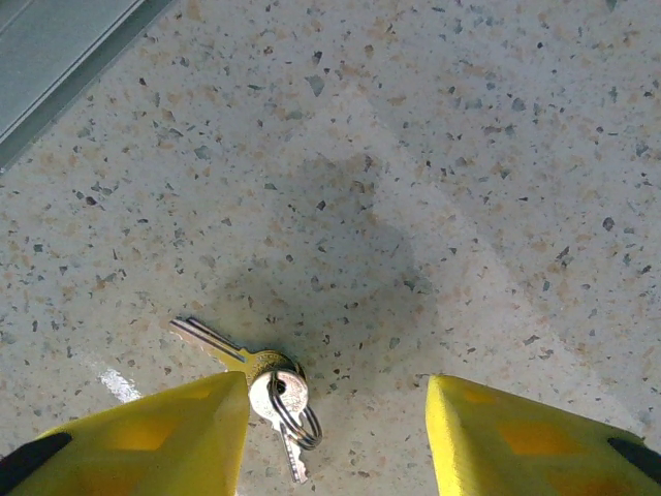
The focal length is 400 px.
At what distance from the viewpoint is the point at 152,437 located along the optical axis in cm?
7.2

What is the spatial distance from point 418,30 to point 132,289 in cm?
10.6

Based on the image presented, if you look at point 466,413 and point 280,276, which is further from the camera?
point 280,276

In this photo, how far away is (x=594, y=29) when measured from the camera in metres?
0.106

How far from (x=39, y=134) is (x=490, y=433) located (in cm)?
13.0

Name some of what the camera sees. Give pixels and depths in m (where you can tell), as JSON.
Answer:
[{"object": "ring", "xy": [301, 414]}, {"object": "metal rail", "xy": [62, 62], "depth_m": 0.113}, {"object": "key", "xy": [284, 396], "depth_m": 0.110}]

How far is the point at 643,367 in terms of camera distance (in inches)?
4.65

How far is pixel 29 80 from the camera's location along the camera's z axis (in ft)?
0.373

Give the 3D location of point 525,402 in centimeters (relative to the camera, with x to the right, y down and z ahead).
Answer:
(3.6, 2.9, 7.4)

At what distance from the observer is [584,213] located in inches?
4.42

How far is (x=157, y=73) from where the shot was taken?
10.6cm

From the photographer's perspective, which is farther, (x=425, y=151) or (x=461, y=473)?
(x=425, y=151)

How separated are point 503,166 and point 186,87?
0.089 metres

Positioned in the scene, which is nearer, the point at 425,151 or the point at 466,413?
the point at 466,413

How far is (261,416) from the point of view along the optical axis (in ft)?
0.388

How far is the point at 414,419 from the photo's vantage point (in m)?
0.119

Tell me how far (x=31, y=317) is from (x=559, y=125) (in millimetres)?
158

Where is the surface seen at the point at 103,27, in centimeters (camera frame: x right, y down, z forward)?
(-6.3, -6.1, 11.1)
